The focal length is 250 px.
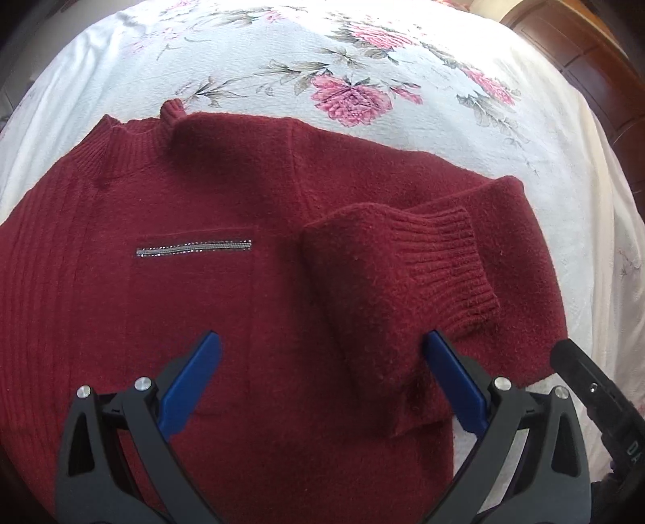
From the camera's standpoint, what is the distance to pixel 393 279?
10.9cm

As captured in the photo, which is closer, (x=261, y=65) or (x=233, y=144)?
(x=233, y=144)

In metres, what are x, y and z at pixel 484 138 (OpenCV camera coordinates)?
(0.179, -0.141, 0.208)

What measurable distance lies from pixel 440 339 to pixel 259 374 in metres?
0.090

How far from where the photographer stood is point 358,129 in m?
0.192

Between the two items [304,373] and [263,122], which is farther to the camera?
[263,122]

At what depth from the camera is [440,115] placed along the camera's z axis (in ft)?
0.687

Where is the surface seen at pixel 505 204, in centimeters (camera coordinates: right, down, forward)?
(12.8, -4.3, 13.7)

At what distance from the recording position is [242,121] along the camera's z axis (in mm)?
148

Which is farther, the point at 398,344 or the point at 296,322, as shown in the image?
the point at 296,322

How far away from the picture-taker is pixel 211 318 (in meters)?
0.124

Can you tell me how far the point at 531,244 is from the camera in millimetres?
124

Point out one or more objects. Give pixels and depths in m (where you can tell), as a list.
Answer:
- silver strip (193, 247): 0.137 m
- dark red knitted sweater (201, 306): 0.126 m
- dark wooden headboard (584, 53)
- ribbed cuff (455, 262): 0.128 m

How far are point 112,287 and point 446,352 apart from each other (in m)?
0.193

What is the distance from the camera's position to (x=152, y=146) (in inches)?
6.30

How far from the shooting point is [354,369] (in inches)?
4.33

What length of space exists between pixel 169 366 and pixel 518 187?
235 millimetres

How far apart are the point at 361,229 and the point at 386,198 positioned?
0.058 m
